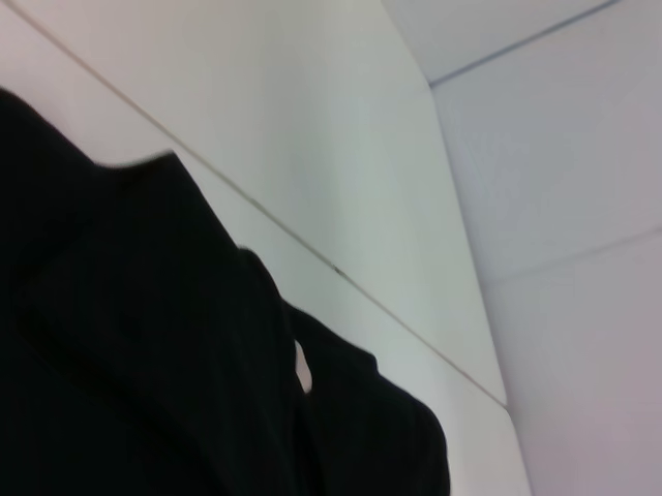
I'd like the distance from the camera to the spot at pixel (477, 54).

1.046 metres.

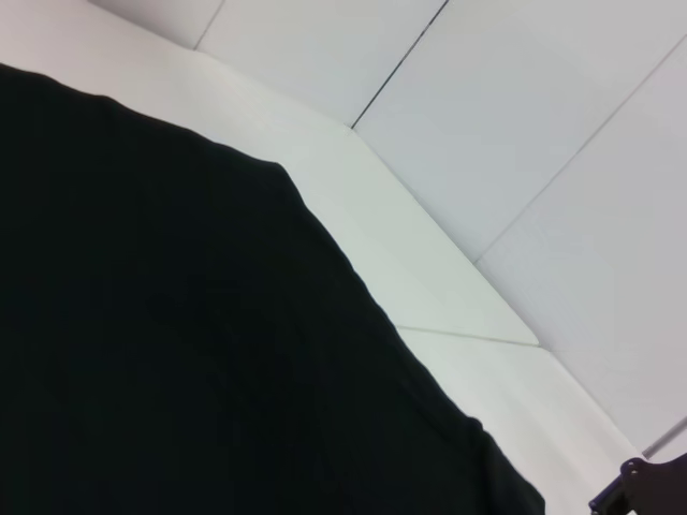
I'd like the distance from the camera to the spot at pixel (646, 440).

0.901 metres.

